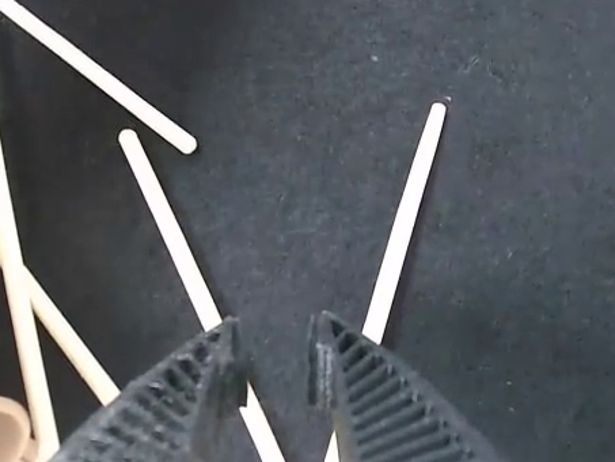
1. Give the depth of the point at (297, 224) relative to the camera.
About 0.190 meters.
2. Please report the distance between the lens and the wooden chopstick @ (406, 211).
About 0.190 meters.
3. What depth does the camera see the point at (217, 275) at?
About 0.187 meters.
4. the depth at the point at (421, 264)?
About 0.186 meters.
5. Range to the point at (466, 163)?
About 0.195 meters.
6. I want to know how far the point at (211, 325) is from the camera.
About 0.182 meters.
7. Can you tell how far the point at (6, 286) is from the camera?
About 0.187 meters.
